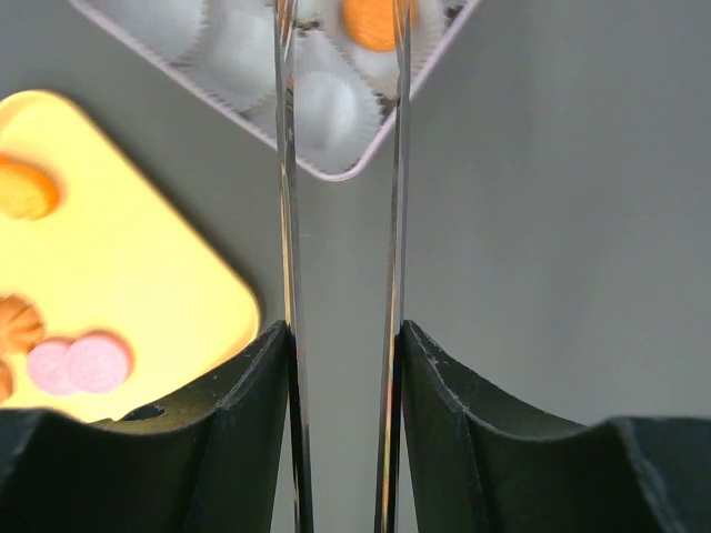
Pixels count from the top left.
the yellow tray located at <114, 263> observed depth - 301 millimeters
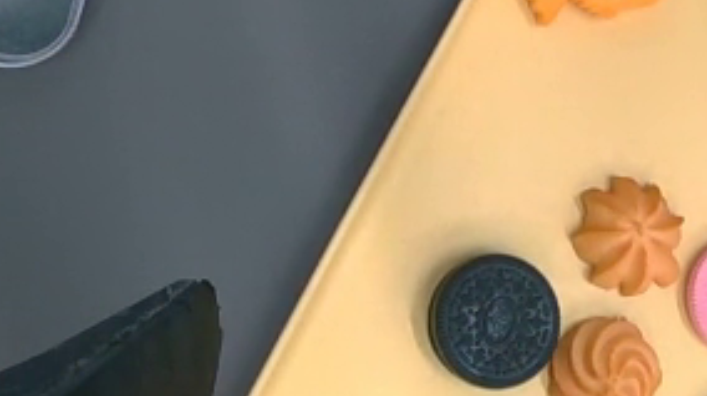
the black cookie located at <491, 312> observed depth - 329 millimeters
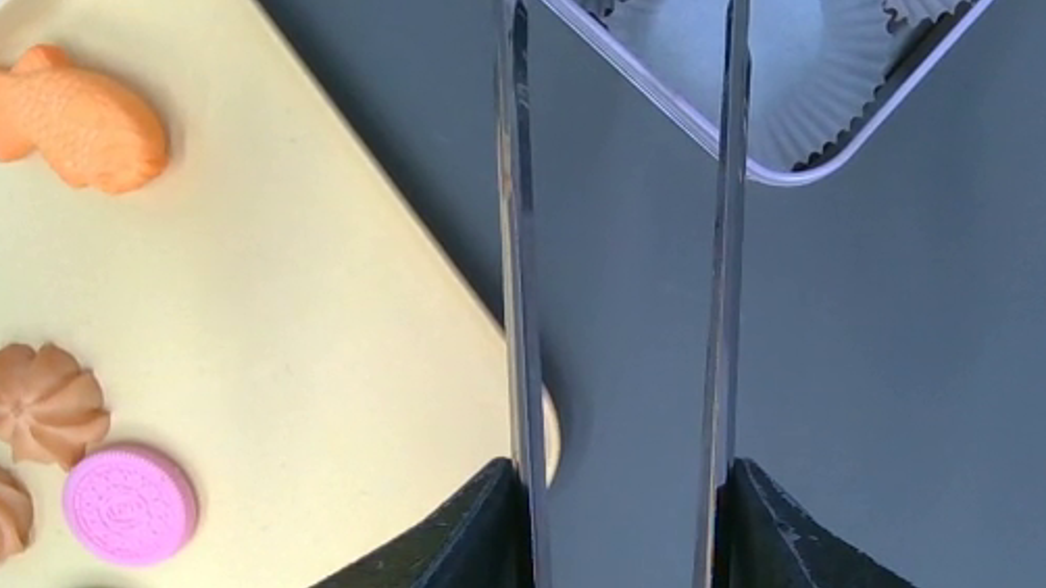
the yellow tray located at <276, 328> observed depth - 273 millimeters
